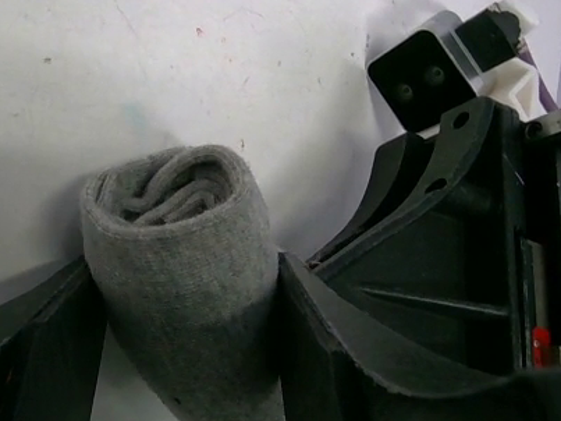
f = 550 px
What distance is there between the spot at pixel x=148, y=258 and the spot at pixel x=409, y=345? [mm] 54 mm
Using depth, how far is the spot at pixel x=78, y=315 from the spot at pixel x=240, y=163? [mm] 50 mm
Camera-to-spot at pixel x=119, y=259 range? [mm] 113 mm
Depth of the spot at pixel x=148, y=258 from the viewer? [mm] 111 mm
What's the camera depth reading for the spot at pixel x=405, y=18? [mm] 291 mm
